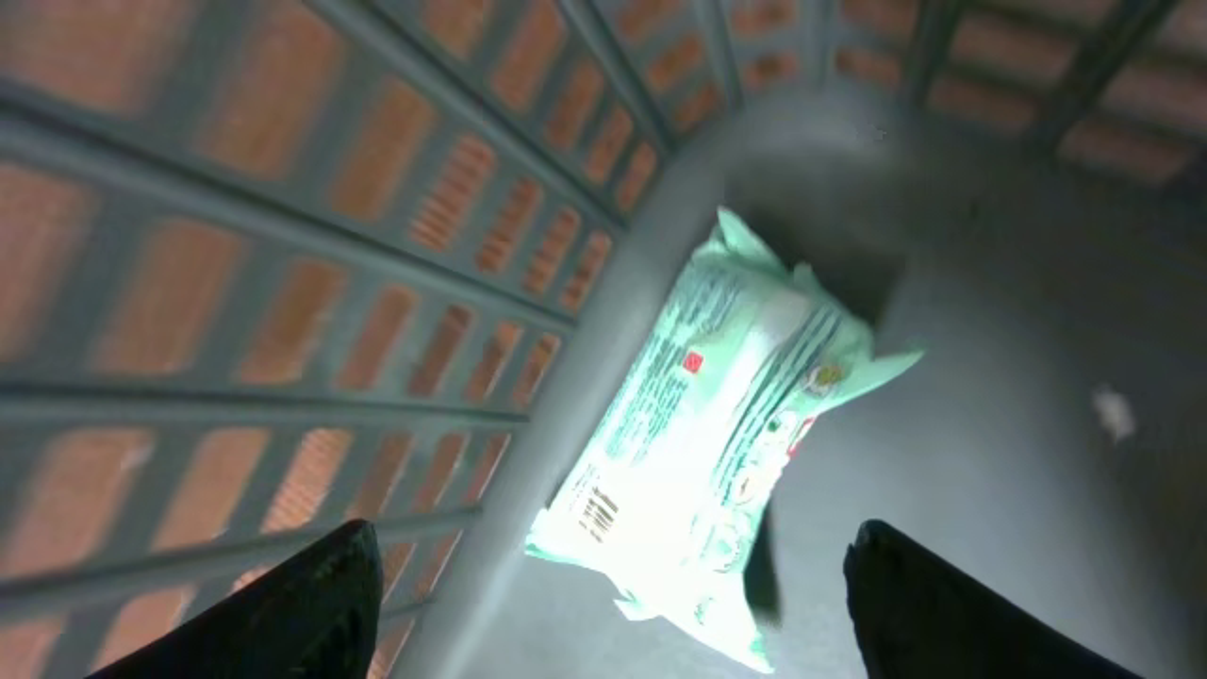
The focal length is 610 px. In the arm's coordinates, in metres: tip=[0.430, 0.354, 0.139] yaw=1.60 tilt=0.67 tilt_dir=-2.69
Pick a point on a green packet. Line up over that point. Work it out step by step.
Green packet: pixel (757, 359)
Spot straight below the gripper: (693, 503)
Gap right in the picture: about 0.019 m
Gap up in the picture: about 0.040 m
Picture right, in the arm's axes = (cos(yaw), sin(yaw)) = (cos(1.60), sin(1.60)) = (-0.029, 1.000)
Picture up, in the arm's axes = (-sin(yaw), cos(yaw)) = (-1.000, -0.029)
Move = gap right * picture right + gap up * picture up = 0.019 * (-0.029, 1.000) + 0.040 * (-1.000, -0.029) = (-0.041, 0.018) m
New position = tip + move = (0.430, 0.354) + (-0.041, 0.018) = (0.389, 0.372) m
Length of the move = sqrt((-0.041)^2 + 0.018^2) = 0.045 m
Lined up already (within 0.02 m)? 0.045 >= 0.02, so no
